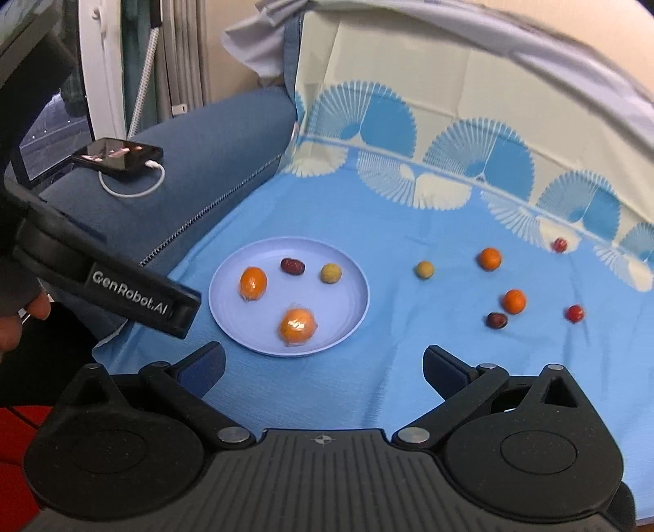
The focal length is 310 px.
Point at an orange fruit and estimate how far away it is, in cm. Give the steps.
Pixel: (253, 283)
Endpoints: (253, 267), (253, 300)
Size in pixels = 300 - 267 = 33 px
Real size ≈ 4.2 cm
Depth = focal length · real size / size in pixels = 310 · 4.2 / 33 = 39.5 cm
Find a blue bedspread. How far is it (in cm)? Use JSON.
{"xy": [366, 381], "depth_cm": 31.1}
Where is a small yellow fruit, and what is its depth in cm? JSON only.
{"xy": [330, 274], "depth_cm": 40.3}
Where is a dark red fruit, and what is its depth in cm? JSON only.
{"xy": [294, 267], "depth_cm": 41.2}
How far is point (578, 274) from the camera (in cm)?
45.7
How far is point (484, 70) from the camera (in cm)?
49.7
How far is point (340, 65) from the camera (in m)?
0.598
